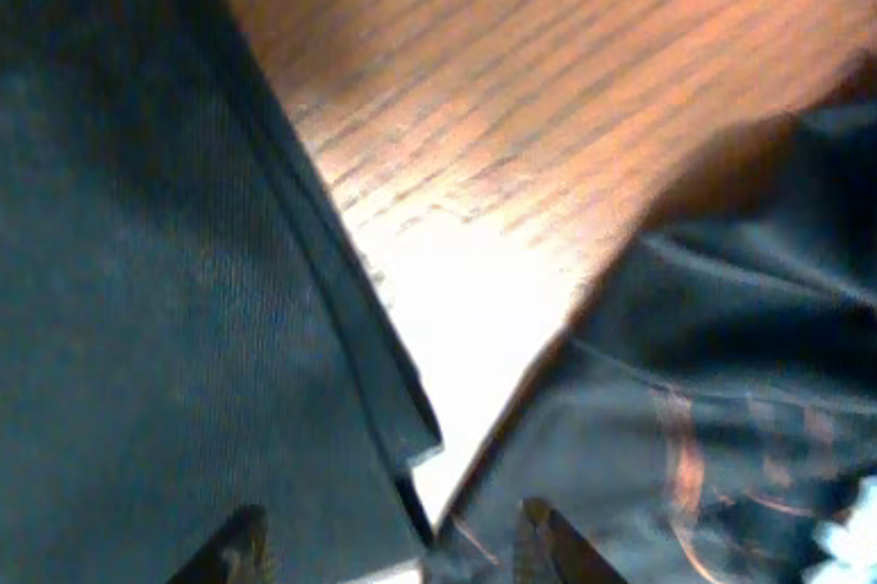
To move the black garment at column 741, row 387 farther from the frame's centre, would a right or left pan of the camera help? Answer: left
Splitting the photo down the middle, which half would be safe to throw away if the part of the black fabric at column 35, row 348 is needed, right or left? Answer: right
